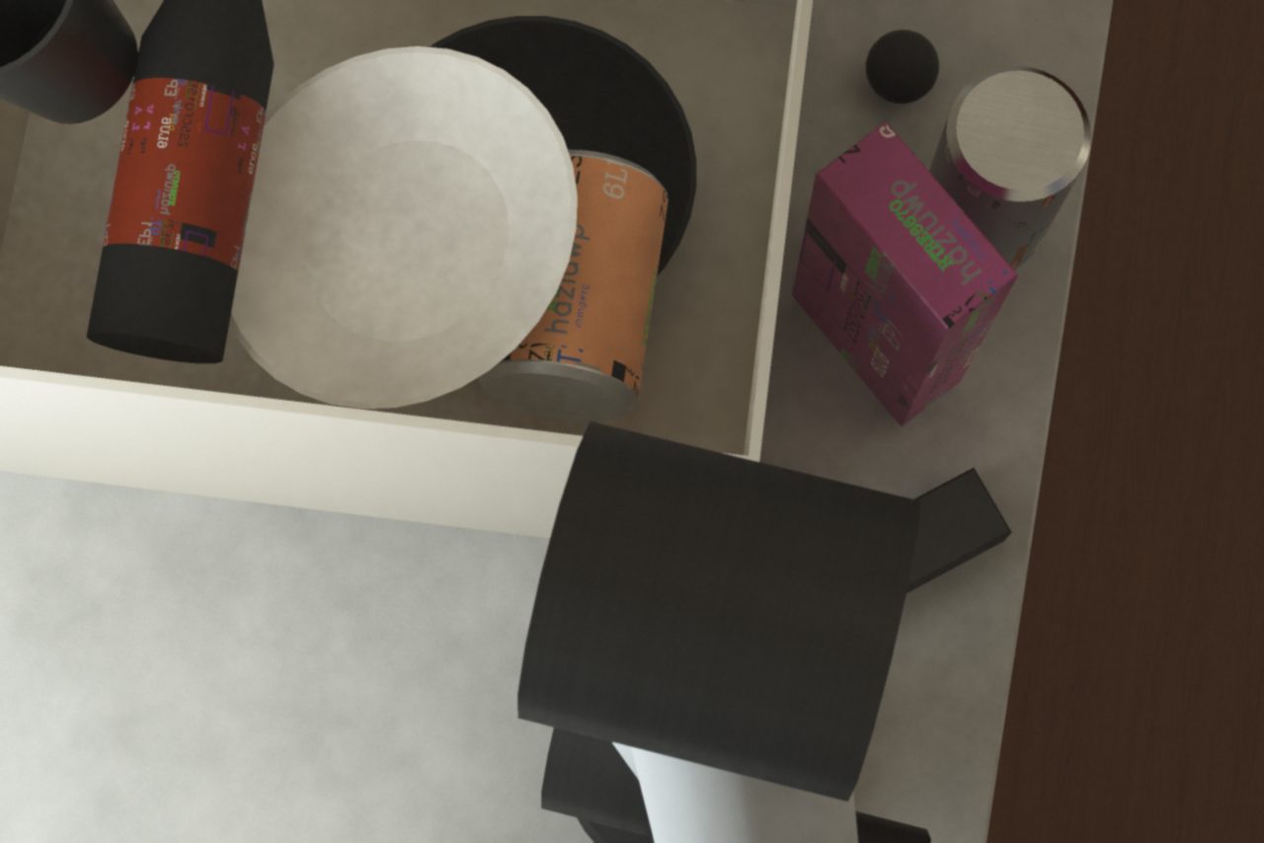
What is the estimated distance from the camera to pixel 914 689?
39.87 inches

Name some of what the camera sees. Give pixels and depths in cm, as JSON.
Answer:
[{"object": "box", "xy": [897, 273], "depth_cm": 87.8}, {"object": "ball", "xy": [902, 66], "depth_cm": 104.9}]

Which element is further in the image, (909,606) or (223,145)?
(909,606)

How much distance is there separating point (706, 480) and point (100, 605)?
507 millimetres

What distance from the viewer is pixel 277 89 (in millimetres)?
1088

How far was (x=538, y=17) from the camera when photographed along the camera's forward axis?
3.419 feet

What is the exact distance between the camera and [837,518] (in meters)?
0.611

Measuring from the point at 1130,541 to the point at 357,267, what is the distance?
1.071 m

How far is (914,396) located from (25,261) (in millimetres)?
459

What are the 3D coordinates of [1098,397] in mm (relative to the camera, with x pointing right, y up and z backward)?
(422, 22, -1882)

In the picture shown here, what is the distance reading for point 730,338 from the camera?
1052 millimetres

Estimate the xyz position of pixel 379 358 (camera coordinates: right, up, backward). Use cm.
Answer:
(-11.4, 2.8, -94.2)

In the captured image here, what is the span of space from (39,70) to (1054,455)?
1199 millimetres

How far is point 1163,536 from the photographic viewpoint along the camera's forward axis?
185.2 cm

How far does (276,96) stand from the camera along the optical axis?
42.79 inches

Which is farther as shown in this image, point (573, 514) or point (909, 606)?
point (909, 606)

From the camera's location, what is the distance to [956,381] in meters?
1.036

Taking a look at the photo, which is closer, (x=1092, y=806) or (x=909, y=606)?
(x=909, y=606)
